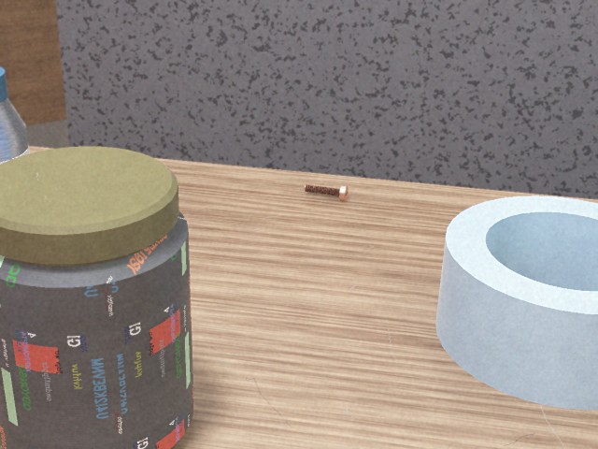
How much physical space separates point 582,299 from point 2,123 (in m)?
0.290

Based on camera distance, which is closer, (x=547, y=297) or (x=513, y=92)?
(x=547, y=297)

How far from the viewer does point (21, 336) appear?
30.6 cm

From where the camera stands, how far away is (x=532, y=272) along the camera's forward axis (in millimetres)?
463

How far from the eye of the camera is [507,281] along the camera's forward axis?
385 millimetres

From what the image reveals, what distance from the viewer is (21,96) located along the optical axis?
309.0 centimetres

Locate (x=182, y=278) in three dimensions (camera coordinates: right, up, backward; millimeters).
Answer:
(-42, -20, -327)

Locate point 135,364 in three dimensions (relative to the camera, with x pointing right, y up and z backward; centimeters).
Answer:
(-5.8, -4.9, -31.8)

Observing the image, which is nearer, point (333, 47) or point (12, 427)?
point (12, 427)

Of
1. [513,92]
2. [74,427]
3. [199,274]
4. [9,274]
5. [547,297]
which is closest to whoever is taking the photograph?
[9,274]

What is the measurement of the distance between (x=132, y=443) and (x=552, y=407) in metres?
0.179

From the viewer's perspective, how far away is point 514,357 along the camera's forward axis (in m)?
0.384

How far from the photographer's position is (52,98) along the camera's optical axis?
315.3cm

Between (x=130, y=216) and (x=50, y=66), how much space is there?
2.967 metres

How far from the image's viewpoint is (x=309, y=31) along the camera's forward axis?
0.903 m

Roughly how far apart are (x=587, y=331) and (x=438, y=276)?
12.4cm

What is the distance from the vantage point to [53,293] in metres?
0.295
